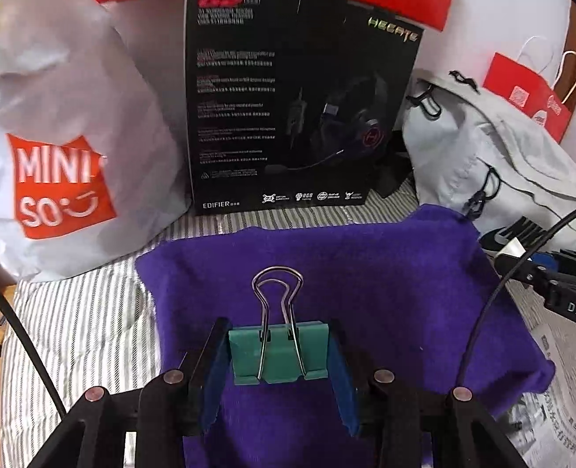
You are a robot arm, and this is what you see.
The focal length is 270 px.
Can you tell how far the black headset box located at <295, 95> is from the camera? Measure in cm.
21.6 cm
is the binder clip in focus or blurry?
it looks sharp and in focus.
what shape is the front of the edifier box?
it's rectangular.
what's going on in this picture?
a gripper is reaching toward a green binder clip over a purple cloth, with a black edifier box and some bags behind it.
